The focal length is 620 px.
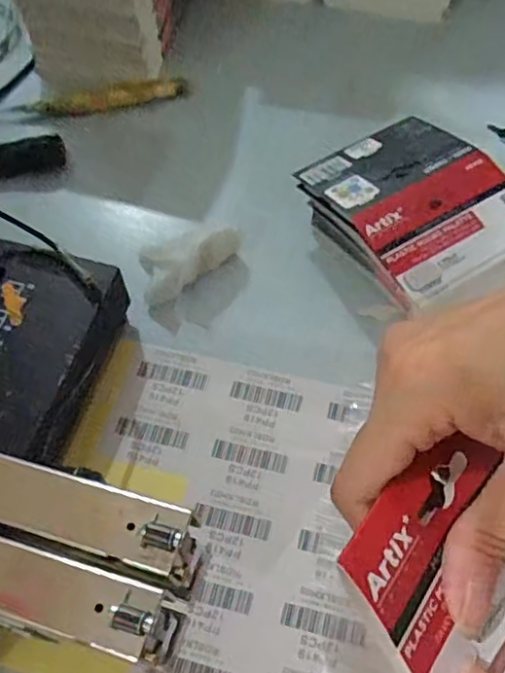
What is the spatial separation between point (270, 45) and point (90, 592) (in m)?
0.47

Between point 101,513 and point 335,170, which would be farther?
point 335,170

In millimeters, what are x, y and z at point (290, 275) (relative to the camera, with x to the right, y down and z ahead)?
(25, -40, 428)

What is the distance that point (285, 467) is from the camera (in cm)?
35.4

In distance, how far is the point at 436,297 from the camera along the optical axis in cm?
36.6

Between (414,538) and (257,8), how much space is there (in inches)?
19.97

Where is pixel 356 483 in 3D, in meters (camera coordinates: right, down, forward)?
(0.031, 0.044, 0.183)

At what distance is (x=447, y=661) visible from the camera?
172 millimetres

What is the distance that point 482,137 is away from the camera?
0.49 m

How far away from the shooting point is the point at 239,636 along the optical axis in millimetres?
303

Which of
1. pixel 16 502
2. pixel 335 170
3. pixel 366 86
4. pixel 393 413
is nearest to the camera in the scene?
pixel 393 413

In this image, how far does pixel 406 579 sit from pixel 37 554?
13.2 cm

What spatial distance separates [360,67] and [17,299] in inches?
14.08

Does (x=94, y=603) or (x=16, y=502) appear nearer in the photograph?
(x=94, y=603)

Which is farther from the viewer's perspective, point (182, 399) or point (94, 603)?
point (182, 399)

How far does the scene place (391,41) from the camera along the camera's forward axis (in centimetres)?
55.8

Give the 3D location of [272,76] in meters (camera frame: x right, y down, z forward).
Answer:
(0.016, -0.205, 0.524)

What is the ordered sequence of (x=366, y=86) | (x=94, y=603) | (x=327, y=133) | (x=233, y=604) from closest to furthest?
(x=94, y=603), (x=233, y=604), (x=327, y=133), (x=366, y=86)

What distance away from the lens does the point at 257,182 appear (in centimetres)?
49.3

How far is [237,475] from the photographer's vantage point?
13.81 inches

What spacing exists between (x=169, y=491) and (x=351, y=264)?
193 mm

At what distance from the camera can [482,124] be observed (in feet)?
1.62

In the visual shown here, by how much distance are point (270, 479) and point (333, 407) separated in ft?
0.20
